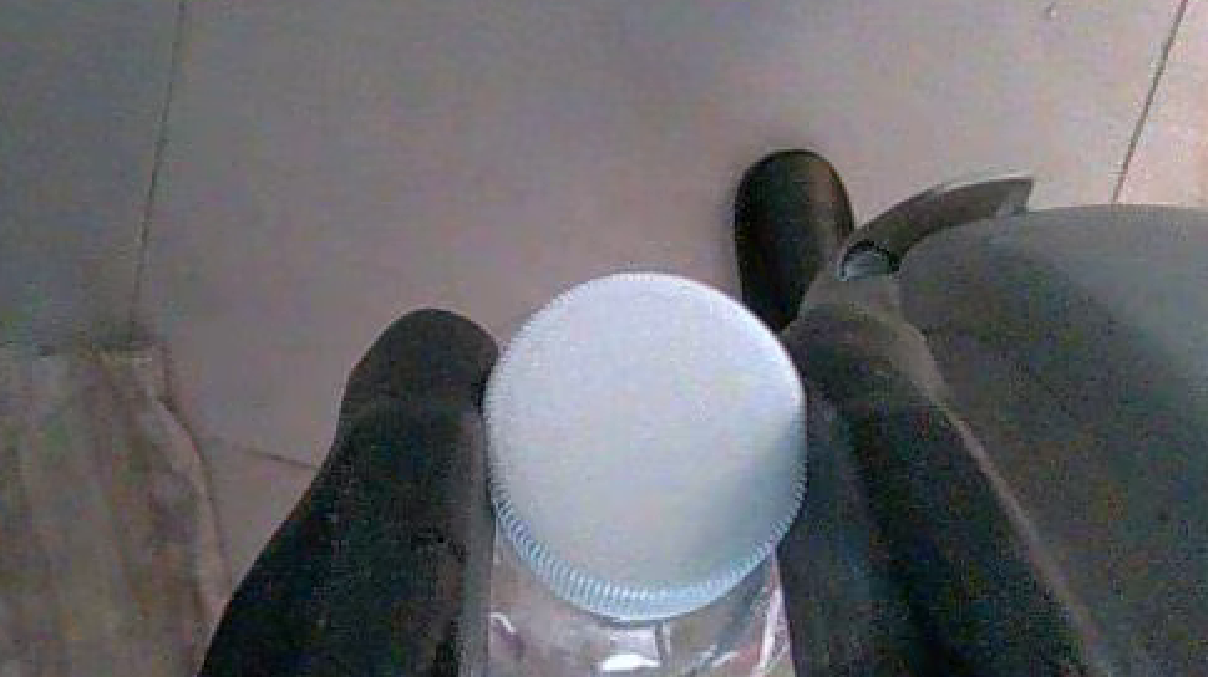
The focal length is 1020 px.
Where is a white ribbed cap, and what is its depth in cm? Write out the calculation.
Position in the image: (641, 401)
Endpoints: (646, 275), (646, 618)
Size in pixels = 618 - 275 = 343 px
True size: about 2.9 cm
Depth = focal length * true size / size in pixels = 1020 * 2.9 / 343 = 8.6 cm
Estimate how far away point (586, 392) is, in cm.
8.5
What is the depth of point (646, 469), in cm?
8.4
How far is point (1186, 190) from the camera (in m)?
0.59
